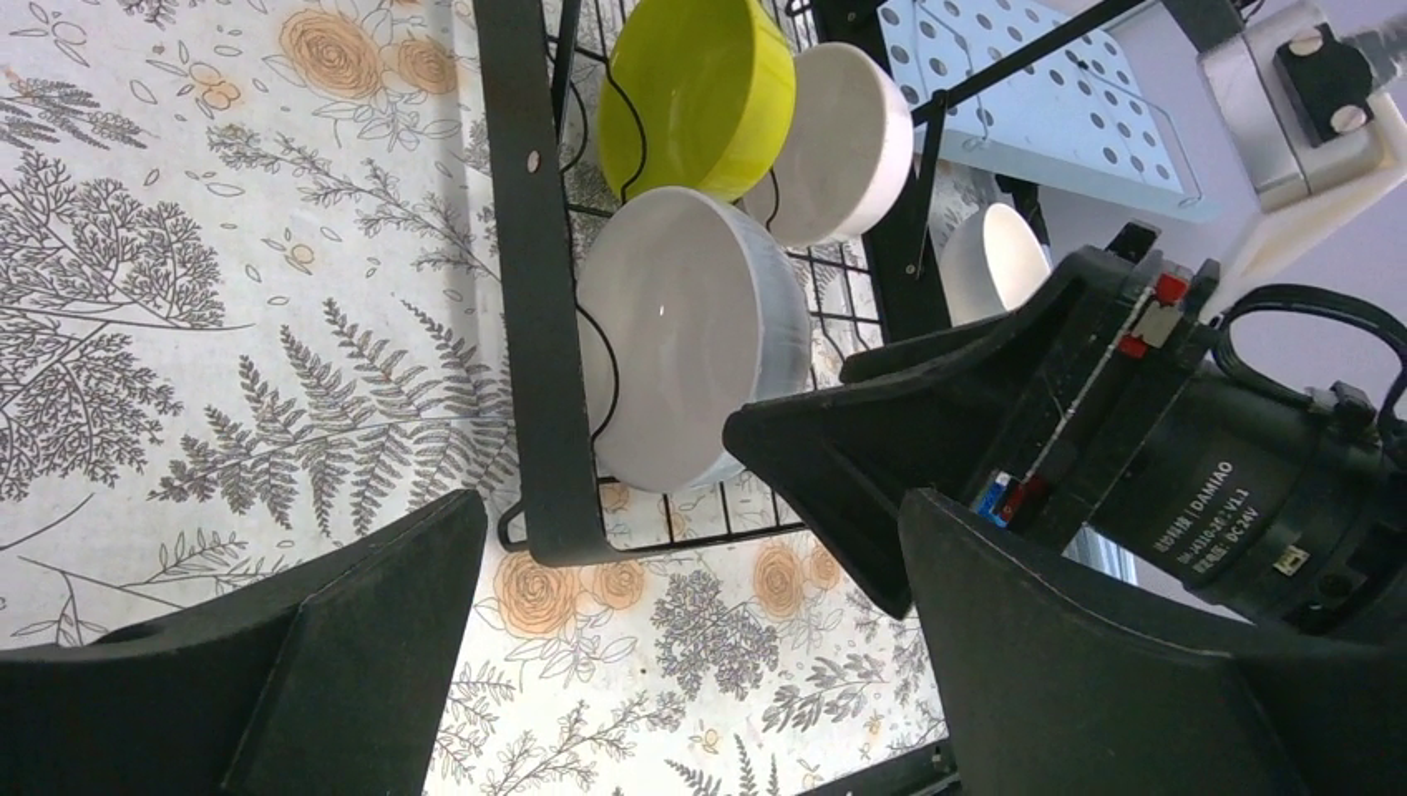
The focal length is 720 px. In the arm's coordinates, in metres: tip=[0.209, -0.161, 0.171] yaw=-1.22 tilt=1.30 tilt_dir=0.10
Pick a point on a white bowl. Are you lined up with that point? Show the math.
White bowl: pixel (686, 286)
Spot straight below the gripper: (409, 561)
Offset right in the image: about 0.068 m
Offset up in the image: about 0.108 m
Image right, in the arm's axes = (cos(yaw), sin(yaw)) = (cos(-1.22), sin(-1.22)) = (0.344, -0.939)
Image up, in the arm's axes = (-sin(yaw), cos(yaw)) = (0.939, 0.344)
Move = offset right * image right + offset up * image up = 0.068 * (0.344, -0.939) + 0.108 * (0.939, 0.344) = (0.125, -0.027) m
New position = tip + move = (0.209, -0.161) + (0.125, -0.027) = (0.334, -0.188) m
Distance to move = sqrt(0.125^2 + (-0.027)^2) = 0.128 m
Lined up (within 0.02 m)? 0.128 >= 0.02, so no
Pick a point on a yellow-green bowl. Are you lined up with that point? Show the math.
Yellow-green bowl: pixel (701, 57)
Spot straight below the gripper: (409, 561)
Offset right in the image: about 0.080 m
Offset up in the image: about 0.240 m
Image right, in the arm's axes = (cos(yaw), sin(yaw)) = (cos(-1.22), sin(-1.22)) = (0.344, -0.939)
Image up, in the arm's axes = (-sin(yaw), cos(yaw)) = (0.939, 0.344)
Move = offset right * image right + offset up * image up = 0.080 * (0.344, -0.939) + 0.240 * (0.939, 0.344) = (0.253, 0.007) m
New position = tip + move = (0.209, -0.161) + (0.253, 0.007) = (0.462, -0.154) m
Distance to move = sqrt(0.253^2 + 0.007^2) = 0.253 m
Lined up (within 0.02 m)? 0.253 >= 0.02, so no
